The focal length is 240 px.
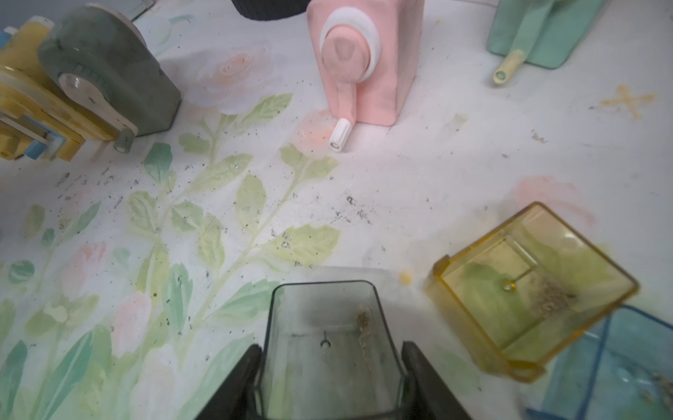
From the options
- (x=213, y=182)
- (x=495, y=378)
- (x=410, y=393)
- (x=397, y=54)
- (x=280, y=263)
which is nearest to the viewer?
(x=410, y=393)

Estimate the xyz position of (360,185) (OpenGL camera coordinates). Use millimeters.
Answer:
(22, 22, -167)

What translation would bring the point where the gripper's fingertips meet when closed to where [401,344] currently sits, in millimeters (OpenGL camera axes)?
(37, -11, -29)

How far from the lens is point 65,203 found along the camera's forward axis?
0.776 ft

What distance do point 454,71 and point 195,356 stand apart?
0.876 ft

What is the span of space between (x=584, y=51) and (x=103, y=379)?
39.1 cm

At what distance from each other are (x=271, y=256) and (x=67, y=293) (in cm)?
17.7

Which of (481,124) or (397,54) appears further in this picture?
(481,124)

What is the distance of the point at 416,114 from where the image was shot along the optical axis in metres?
0.180

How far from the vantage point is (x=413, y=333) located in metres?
0.124

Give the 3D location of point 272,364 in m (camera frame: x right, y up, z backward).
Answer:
(-0.021, -0.049, -0.085)

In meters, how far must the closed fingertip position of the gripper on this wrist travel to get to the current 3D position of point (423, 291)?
0.064

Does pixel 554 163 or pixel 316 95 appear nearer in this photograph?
pixel 554 163

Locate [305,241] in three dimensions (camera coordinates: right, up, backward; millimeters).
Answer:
(-17, -14, -160)

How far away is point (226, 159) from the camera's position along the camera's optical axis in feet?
0.684

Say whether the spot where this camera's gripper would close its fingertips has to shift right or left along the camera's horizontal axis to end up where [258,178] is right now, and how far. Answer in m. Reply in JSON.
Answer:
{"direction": "left", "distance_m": 0.059}

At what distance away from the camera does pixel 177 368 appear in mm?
146

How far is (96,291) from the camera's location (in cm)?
18.4

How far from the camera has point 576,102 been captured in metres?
0.155

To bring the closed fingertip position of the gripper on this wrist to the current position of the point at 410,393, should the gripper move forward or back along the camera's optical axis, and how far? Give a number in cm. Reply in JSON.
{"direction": "back", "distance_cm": 2.0}

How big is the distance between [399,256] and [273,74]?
0.702ft

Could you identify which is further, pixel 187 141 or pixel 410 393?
pixel 187 141

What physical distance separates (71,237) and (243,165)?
173 mm

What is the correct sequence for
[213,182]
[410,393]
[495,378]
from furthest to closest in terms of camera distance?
[213,182], [495,378], [410,393]

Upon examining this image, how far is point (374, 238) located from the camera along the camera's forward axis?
0.149 metres

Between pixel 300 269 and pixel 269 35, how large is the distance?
0.264m

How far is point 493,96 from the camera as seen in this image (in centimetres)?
17.1
